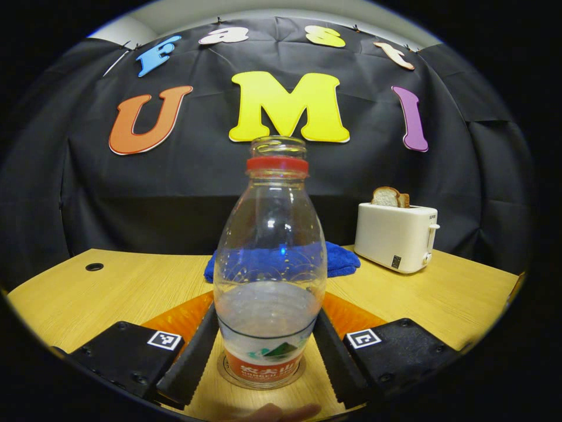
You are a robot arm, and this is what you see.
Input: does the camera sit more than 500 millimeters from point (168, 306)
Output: no
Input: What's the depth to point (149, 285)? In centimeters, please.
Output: ~25.1 centimeters
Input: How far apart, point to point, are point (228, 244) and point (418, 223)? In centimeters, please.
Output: ~35.4 centimeters
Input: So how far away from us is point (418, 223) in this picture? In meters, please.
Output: ~0.289 meters
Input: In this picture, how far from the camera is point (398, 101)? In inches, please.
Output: ~17.8 inches
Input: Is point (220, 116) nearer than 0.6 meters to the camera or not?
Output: yes
